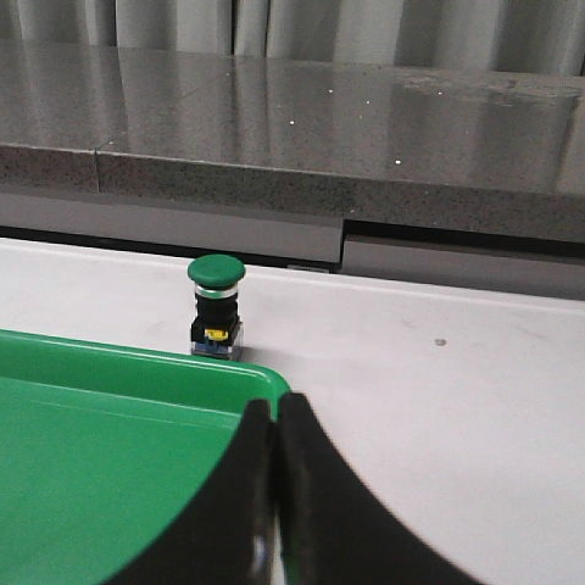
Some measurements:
Operator: Say someone nudges the green tray near [43, 456] straight toward the middle of the picture. Would it slide right or left? Return JSON.
Robot: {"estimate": "right"}
Operator: Which way should the wrist camera pan, right or left, to bring the green tray near [43, 456] to the middle of the image? Return JSON.
Robot: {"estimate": "left"}
